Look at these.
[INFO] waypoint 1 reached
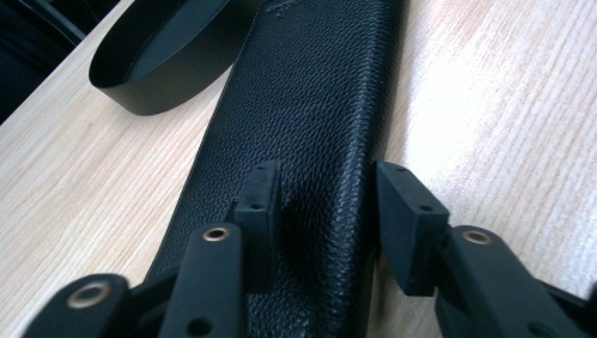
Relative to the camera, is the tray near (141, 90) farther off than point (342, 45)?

Yes.

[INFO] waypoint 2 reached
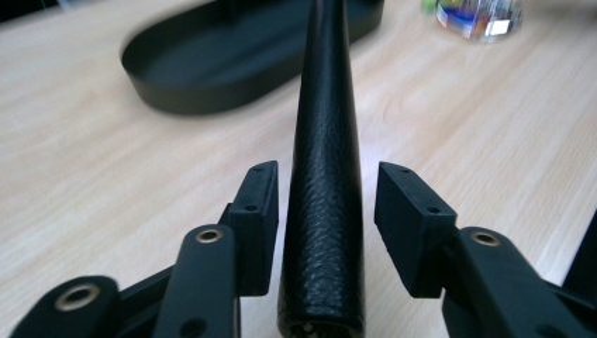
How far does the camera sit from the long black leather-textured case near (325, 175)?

About 94 millimetres.

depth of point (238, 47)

About 331 millimetres.

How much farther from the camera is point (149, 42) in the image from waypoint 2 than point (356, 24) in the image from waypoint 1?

167 millimetres.

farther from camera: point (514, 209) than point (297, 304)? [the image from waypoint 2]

Yes.

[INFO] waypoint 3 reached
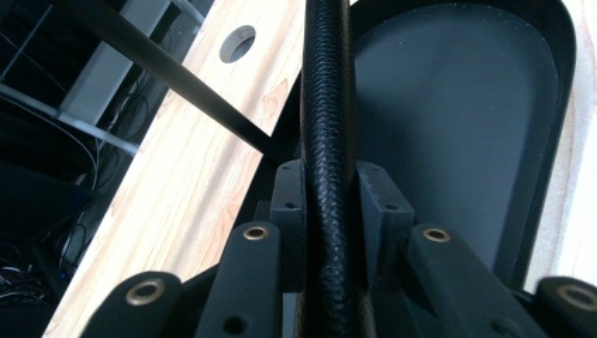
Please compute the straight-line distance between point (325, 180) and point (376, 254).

About 26 millimetres.

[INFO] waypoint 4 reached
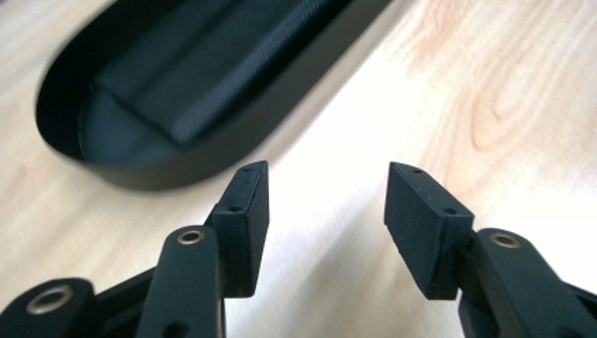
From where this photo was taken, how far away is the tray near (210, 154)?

About 148 millimetres.

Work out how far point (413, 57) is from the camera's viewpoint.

About 180 millimetres.

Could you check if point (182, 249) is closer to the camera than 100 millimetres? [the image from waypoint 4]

Yes.

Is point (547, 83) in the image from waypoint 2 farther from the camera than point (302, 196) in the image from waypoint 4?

Yes.

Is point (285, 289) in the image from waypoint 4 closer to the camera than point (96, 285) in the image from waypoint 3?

Yes.

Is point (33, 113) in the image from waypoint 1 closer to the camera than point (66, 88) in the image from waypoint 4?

No.

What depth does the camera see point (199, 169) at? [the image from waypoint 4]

About 154 millimetres.

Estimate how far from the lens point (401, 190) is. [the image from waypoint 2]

About 84 millimetres.

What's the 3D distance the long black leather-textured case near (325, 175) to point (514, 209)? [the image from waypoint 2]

About 157 millimetres.

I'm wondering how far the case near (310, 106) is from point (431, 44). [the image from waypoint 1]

About 67 millimetres.

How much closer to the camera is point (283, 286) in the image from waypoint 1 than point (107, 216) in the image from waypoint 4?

77 millimetres.

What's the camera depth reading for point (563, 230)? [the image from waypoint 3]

About 144 millimetres.

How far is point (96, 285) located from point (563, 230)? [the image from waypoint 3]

About 369 millimetres.

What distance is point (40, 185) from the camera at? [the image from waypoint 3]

About 1175 millimetres.

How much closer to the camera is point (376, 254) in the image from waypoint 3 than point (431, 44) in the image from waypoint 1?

63 millimetres.

